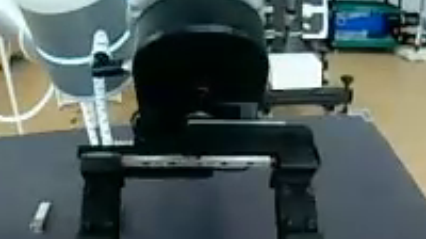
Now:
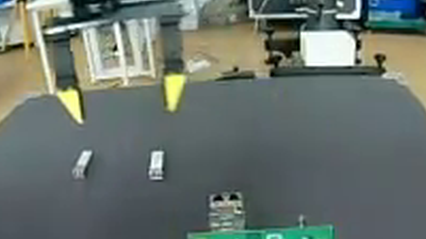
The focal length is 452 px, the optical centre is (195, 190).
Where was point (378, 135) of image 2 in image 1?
[340, 180]
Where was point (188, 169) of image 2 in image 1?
[145, 220]
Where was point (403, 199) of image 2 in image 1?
out of view
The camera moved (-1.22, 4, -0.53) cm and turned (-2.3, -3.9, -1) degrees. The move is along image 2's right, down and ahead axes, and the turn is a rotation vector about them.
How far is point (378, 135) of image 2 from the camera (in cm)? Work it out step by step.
Same point in image 1: (340, 180)
Lens distortion: too large to triangulate
Depth by eye ≈ 54.5 cm
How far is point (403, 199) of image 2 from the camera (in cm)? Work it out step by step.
Same point in image 1: out of view, so can't triangulate
Depth by eye ≈ 43.3 cm
